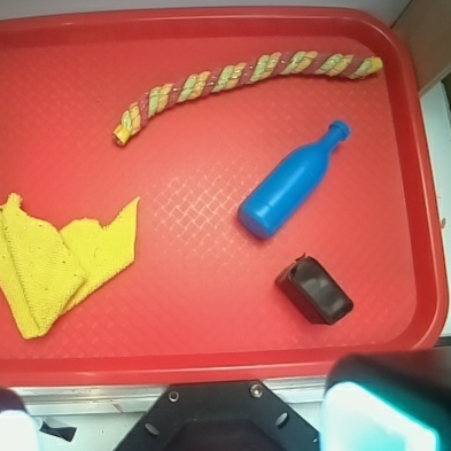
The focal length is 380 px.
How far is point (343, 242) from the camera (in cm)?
29.7
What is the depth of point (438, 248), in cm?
28.2
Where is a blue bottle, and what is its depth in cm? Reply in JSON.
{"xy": [290, 184], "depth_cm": 27.6}
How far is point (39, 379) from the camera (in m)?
0.271
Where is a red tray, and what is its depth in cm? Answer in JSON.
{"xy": [183, 362], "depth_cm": 27.8}
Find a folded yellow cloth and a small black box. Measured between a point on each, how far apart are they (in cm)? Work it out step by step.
Folded yellow cloth: pixel (56, 258), depth ≈ 28.4 cm
Small black box: pixel (316, 290), depth ≈ 25.9 cm
Offset across the image ≈ 18.8 cm
Depth offset = 28.4 - 25.9 = 2.5 cm
Total distance = √(offset across the image² + depth offset²) = √(18.8² + 2.5²) = 19.0 cm
